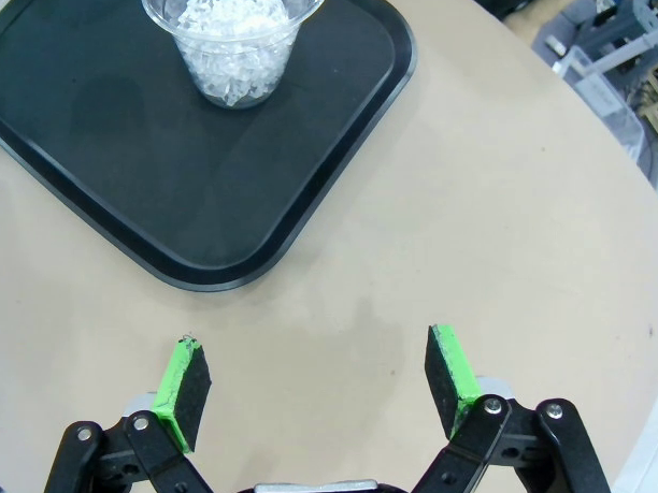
**Measure the straight-line distance from pixel column 496, row 49 to pixel column 475, row 417. (Unit: cm) Leave out the unit.**
32.1

**Depth-wise, pixel column 318, row 15 or pixel column 638, row 101: which comes first?**
pixel column 318, row 15

**From the camera, how far is pixel column 17, row 404? (Unit: cm) Leave out the unit.**
20.0

**If I'm looking through this camera, how far away is pixel column 475, row 417? (Unit: cm) Leave out the unit.**
8.7

**Checking: how far is pixel column 306, row 373 from my camera right now? (Unit: cm) Leave out the unit.**
24.1

**Work out how far pixel column 496, row 49 is from the camera's viewpoint. (Unit: cm) Leave out the unit.**
29.5

**Find the depth of pixel column 266, row 438. (Unit: cm) Leave out the unit.**
23.2

**For the log: distance between pixel column 638, row 101 and pixel column 17, row 404? (Unit: cm) Leave out the unit.**
232.3

